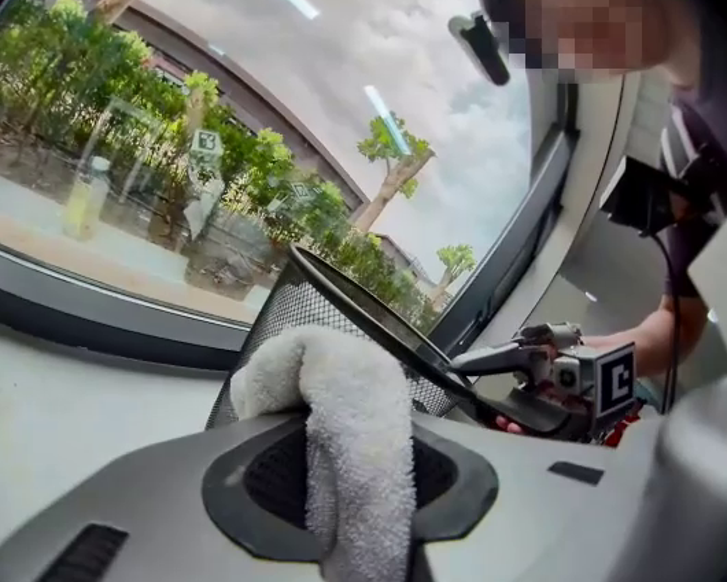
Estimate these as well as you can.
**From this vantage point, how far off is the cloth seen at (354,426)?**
0.068 m

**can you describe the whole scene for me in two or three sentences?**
a white fluffy towel is held up close to the camera, in front of a dark mesh basket on a white surface by a window. on the right, a person with a blurred face is holding a gripper-like device with a black and white square marker on it. outside the window there are green bushes, a few trees and a cloudy sky.

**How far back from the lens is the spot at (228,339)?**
0.321 m

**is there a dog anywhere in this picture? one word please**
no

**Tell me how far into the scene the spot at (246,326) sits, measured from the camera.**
0.401 m

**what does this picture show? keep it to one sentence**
it's a wrist or gripper camera view of a white towel near a mesh basket beside a window, with a person working a gripper device on the right.

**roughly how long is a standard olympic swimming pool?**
an olympic swimming pool is 50 meters long.

